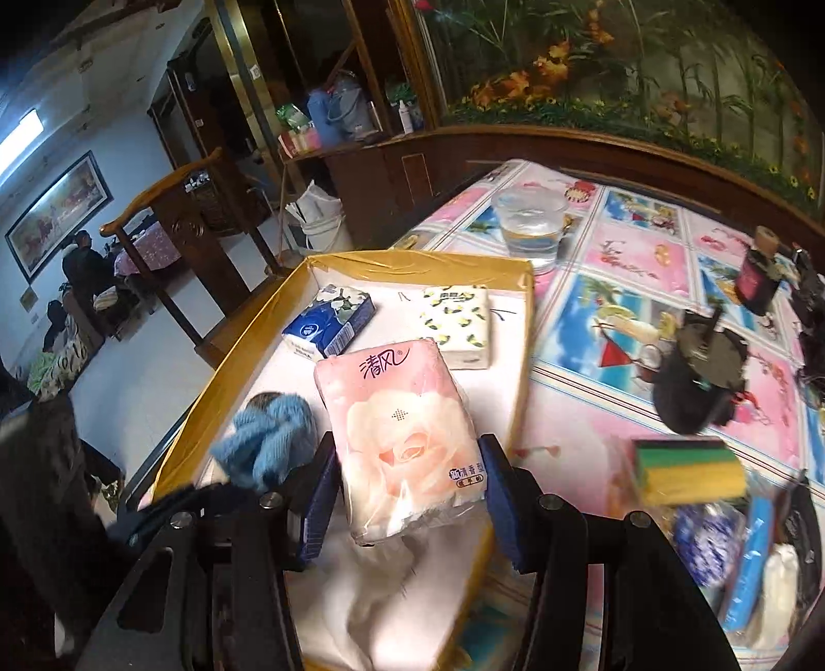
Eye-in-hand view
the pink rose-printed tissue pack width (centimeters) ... 5.0
